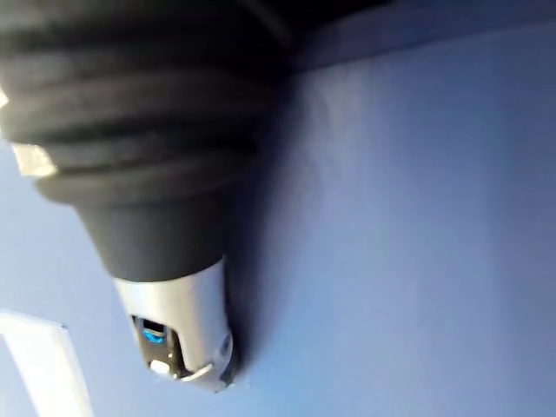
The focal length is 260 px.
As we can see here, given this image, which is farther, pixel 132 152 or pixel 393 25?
pixel 393 25

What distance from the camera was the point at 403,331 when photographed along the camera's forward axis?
14.0 cm

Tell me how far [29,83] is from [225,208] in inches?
2.34

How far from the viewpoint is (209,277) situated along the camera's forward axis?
94 mm

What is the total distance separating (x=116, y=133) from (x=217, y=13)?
0.123 ft

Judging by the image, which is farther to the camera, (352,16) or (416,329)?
(416,329)

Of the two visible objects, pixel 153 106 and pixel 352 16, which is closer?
pixel 153 106

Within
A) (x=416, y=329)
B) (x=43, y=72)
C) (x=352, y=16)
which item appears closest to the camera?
(x=43, y=72)

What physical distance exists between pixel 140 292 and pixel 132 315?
1.5cm

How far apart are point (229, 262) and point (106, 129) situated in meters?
0.114

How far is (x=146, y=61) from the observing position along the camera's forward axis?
0.061 m

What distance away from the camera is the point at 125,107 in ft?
0.203

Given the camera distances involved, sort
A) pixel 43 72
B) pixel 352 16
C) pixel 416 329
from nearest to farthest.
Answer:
pixel 43 72, pixel 352 16, pixel 416 329

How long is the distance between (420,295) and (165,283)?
0.121 metres

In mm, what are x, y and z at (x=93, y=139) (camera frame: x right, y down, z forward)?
(-45, -20, 66)

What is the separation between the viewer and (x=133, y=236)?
0.260ft

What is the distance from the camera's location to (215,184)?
78 millimetres

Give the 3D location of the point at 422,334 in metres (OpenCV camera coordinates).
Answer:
(0.081, 0.061, 0.138)

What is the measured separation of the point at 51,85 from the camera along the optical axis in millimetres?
62

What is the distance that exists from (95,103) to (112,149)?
0.036ft

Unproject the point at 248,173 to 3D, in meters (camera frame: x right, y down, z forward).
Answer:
(-0.013, -0.026, 0.146)

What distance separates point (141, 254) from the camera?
8.2 centimetres

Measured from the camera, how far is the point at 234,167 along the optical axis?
0.081 m
